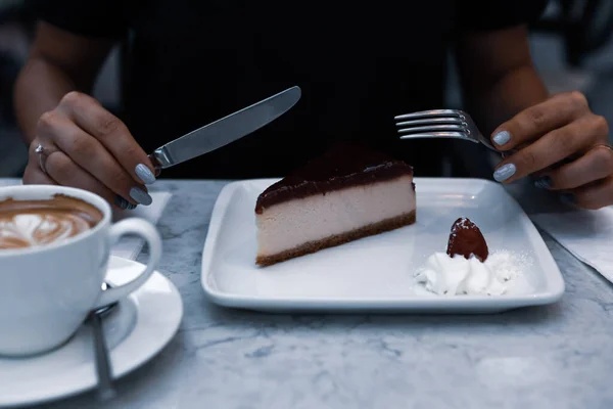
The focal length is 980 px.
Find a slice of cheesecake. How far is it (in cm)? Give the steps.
Position in the image: (333, 202)
Endpoints: (257, 231), (411, 174)
Apparent span = √((411 − 257)² + (231 − 174)²) = 164 px
Real span ≈ 10.9 cm
Depth = focal length × real span ÷ apparent span = 980 × 10.9 ÷ 164 = 65.1 cm
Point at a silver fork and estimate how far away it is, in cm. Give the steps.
Position in the image: (440, 126)
Endpoints: (394, 120), (501, 152)
Apparent span = √((501 − 394)² + (152 − 120)²) = 112 px
Real span ≈ 7.3 cm
Depth = focal length × real span ÷ apparent span = 980 × 7.3 ÷ 112 = 63.9 cm
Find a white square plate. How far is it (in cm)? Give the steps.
Position in the image: (373, 258)
Endpoints: (204, 264), (548, 248)
Apparent span = √((548 − 204)² + (264 − 248)²) = 344 px
Real span ≈ 20.9 cm
Depth = focal length × real span ÷ apparent span = 980 × 20.9 ÷ 344 = 59.5 cm
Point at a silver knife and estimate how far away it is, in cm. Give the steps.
Position in the image: (224, 130)
Endpoints: (153, 164), (300, 94)
Apparent span = √((300 − 153)² + (164 − 94)²) = 163 px
Real span ≈ 10.3 cm
Depth = focal length × real span ÷ apparent span = 980 × 10.3 ÷ 163 = 61.9 cm
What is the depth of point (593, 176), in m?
0.636
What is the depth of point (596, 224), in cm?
64.9
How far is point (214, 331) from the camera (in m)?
0.524
